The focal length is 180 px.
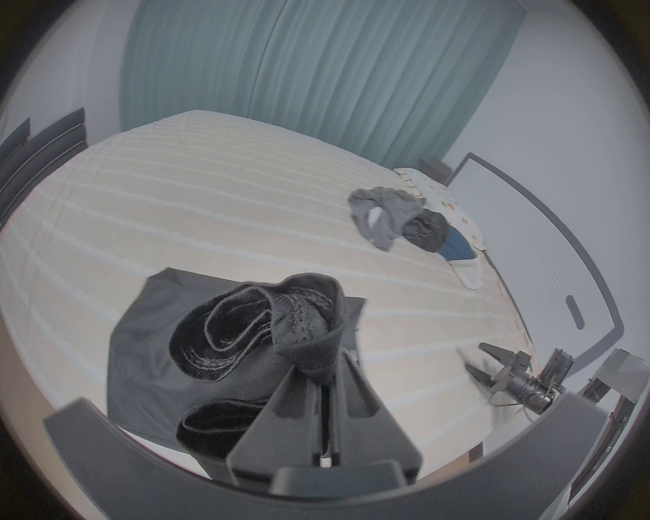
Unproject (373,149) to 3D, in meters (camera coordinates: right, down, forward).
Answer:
(0.425, -0.953, 1.321)

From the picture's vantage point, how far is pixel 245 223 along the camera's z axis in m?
0.32

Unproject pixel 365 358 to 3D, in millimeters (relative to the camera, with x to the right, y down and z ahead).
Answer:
(62, 147, 238)

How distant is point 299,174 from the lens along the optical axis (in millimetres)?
541

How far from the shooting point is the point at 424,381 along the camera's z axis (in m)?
0.24

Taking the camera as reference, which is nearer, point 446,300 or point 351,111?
point 446,300

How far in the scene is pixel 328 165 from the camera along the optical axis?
70.1 cm

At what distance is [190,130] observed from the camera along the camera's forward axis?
53.6cm

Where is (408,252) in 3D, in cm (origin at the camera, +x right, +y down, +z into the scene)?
(24.0, -2.3, 47.2)

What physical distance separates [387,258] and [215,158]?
57.2 cm

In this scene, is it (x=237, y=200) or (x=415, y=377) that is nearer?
(x=415, y=377)

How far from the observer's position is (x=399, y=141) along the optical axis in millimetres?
1257

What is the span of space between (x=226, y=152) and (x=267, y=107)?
3.385 feet

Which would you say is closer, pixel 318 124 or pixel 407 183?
pixel 407 183

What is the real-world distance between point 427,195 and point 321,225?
2.491 feet

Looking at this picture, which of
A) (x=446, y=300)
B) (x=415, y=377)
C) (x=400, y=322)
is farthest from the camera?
(x=446, y=300)

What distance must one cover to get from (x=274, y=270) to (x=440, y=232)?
0.52m

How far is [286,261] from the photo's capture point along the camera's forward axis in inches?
11.74

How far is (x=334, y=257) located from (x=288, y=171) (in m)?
0.36

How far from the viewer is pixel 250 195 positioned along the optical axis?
1.242ft

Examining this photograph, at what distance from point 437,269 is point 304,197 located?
0.44 m

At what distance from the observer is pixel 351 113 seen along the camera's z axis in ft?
3.64

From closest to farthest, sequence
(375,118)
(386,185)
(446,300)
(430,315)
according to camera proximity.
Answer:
(430,315)
(446,300)
(386,185)
(375,118)
